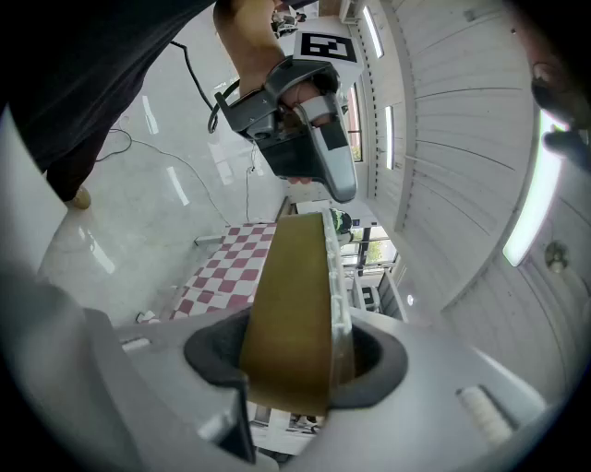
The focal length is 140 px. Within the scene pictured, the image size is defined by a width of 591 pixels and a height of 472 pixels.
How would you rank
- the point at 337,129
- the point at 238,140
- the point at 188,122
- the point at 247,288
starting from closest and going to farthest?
1. the point at 337,129
2. the point at 247,288
3. the point at 188,122
4. the point at 238,140

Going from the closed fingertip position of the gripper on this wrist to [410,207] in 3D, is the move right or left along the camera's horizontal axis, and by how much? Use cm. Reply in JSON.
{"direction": "right", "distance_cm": 250.9}

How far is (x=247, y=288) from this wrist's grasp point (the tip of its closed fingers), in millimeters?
559

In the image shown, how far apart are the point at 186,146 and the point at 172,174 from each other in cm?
37.1

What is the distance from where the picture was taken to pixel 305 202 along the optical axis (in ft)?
15.556

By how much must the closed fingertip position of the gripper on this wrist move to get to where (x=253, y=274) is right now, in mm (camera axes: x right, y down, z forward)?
(-201, 149, 538)

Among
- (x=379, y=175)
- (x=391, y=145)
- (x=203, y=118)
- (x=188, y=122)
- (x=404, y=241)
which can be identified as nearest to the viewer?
(x=188, y=122)

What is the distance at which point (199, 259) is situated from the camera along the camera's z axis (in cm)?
116.5

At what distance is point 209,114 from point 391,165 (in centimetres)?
332.6

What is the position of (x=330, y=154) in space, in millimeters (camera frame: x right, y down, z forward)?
(38, -88, 142)

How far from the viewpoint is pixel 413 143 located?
1.913 meters

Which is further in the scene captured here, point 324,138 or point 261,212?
point 261,212

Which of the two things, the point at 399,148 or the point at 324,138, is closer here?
the point at 324,138

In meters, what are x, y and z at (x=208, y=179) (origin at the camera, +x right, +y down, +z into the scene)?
(-0.974, -0.592, 1.337)

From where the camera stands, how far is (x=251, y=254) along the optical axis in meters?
0.763

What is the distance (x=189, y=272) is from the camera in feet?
3.378

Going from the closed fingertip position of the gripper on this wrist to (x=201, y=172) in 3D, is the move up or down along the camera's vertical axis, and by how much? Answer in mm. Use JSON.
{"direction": "up", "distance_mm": 686}

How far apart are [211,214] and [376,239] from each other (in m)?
6.792

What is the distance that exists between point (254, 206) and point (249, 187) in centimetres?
33.5

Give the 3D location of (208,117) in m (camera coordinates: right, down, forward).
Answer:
(-1.059, -1.389, 1.218)

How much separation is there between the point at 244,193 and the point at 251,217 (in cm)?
42.4

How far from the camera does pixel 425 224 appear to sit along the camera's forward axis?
82.25 inches

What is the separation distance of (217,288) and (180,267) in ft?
2.200

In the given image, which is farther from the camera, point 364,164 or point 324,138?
point 364,164

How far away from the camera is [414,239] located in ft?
8.162

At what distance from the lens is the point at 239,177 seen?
6.497ft

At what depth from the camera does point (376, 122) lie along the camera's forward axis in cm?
330.3
